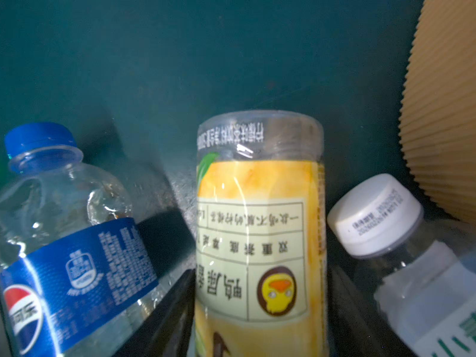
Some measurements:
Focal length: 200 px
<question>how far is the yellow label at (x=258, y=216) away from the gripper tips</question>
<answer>That's about 39 millimetres.</answer>
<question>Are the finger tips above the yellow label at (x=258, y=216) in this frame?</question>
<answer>No.</answer>
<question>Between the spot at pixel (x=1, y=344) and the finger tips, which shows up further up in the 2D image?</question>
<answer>In the 2D image, the finger tips appear further up.</answer>
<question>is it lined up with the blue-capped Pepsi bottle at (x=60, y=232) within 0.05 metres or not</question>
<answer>No</answer>
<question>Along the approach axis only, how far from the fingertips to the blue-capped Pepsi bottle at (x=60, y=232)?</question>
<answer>About 11 millimetres.</answer>
